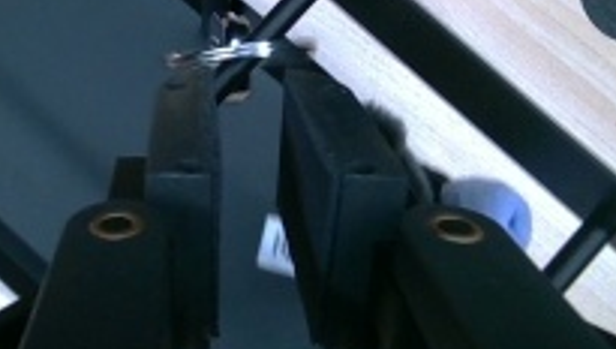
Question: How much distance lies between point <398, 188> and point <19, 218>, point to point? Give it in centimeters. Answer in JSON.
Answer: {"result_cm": 24.8}

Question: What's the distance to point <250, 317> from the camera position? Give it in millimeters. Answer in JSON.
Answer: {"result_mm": 299}

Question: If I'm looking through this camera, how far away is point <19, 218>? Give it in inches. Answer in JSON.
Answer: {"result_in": 11.1}

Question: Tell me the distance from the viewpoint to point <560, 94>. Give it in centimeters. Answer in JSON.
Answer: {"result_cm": 32.4}

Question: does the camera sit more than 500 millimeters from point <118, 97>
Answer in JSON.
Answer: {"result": false}

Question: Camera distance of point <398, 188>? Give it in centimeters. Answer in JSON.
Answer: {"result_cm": 7.9}

